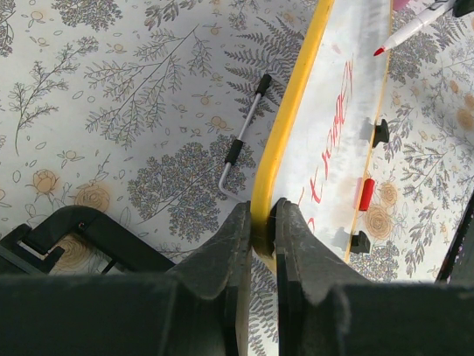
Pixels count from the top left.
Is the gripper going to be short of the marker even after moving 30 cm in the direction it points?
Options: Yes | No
No
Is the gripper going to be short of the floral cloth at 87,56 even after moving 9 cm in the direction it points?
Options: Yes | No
Yes
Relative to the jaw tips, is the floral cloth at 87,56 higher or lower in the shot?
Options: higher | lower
higher
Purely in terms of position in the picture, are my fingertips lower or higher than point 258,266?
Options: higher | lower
higher
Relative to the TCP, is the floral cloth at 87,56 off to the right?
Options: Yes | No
No
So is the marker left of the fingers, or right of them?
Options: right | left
right
